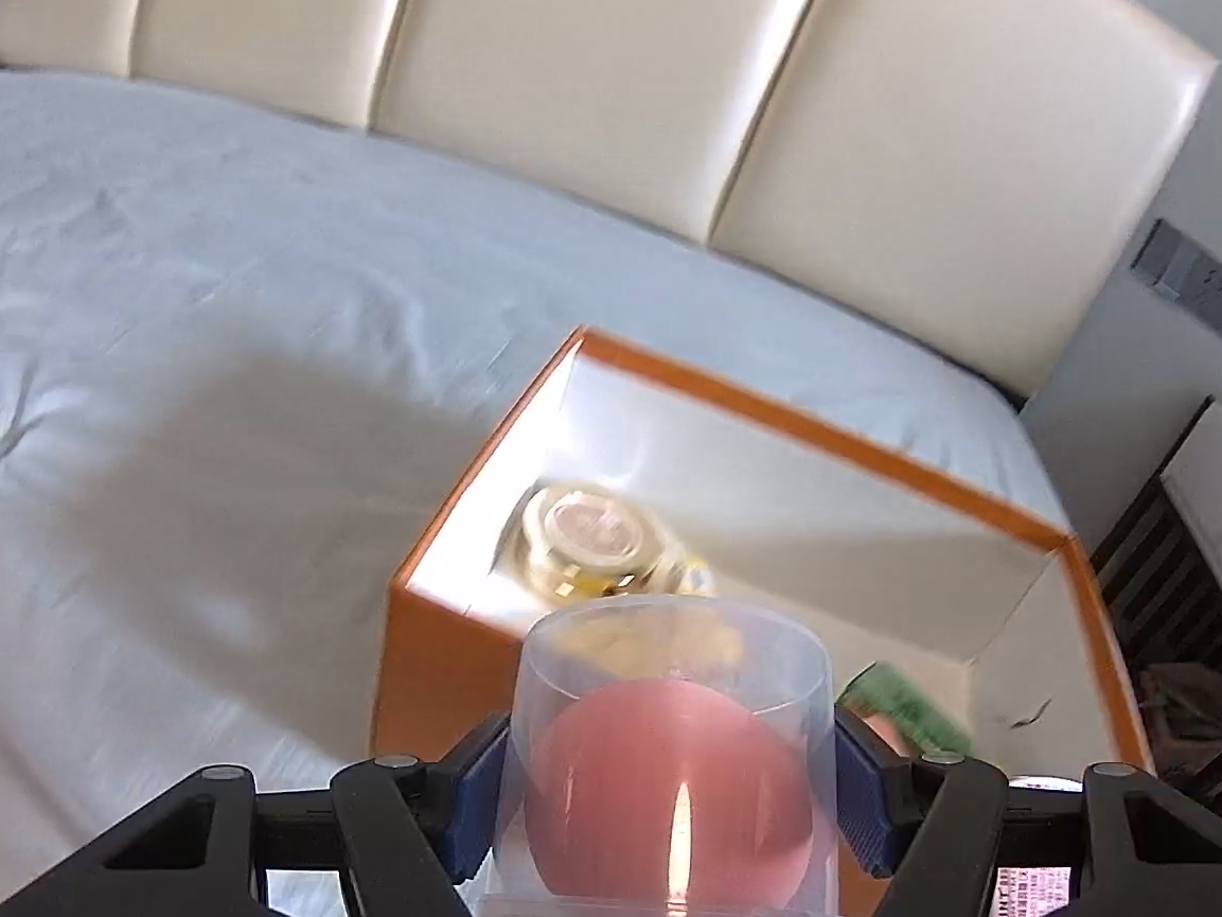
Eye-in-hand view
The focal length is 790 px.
Nudging the orange box at [910, 568] so it sits nearer the image's vertical centre line means moving it which way, left or right?
(a) left
(b) right
a
Would the centre of the photo get closer to the orange box at [910, 568] if the orange box at [910, 568] were nudged slightly leftward?
(a) yes
(b) no
a
